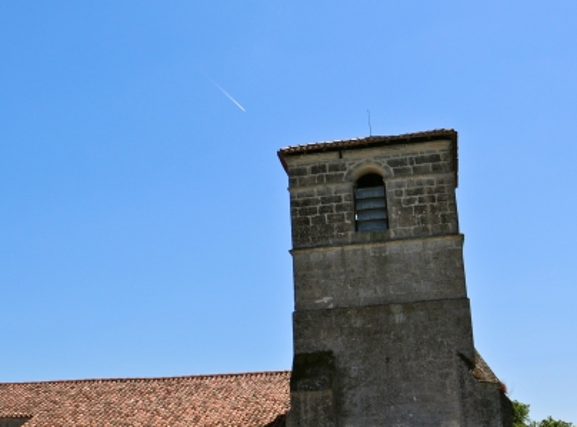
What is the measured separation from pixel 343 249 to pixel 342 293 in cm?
97

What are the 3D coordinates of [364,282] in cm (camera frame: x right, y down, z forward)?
(164, 147, 1829)

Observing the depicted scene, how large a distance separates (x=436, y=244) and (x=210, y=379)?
8.05m

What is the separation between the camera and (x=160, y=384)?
23.1 meters

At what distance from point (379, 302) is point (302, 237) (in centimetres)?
223

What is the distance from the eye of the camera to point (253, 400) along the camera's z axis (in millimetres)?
21000

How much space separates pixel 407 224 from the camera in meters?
18.5

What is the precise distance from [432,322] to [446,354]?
0.71m

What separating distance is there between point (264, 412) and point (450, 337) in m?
5.10

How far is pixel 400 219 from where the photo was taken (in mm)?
18531

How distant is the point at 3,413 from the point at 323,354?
9861 mm

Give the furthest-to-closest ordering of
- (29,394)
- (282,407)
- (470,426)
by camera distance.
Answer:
1. (29,394)
2. (282,407)
3. (470,426)

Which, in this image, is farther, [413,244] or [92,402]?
[92,402]

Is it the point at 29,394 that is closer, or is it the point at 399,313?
the point at 399,313

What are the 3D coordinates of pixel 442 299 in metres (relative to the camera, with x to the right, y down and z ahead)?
(3.21, 1.79, 17.83)

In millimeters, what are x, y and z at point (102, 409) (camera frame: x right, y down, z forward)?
(-4795, 5026, 21930)

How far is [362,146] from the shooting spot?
1904cm

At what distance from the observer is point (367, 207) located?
1889 cm

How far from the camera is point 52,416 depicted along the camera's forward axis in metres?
21.8

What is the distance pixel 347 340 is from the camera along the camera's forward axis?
18.1 meters

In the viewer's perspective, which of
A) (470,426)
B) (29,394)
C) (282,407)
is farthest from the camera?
(29,394)

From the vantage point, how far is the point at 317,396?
683 inches
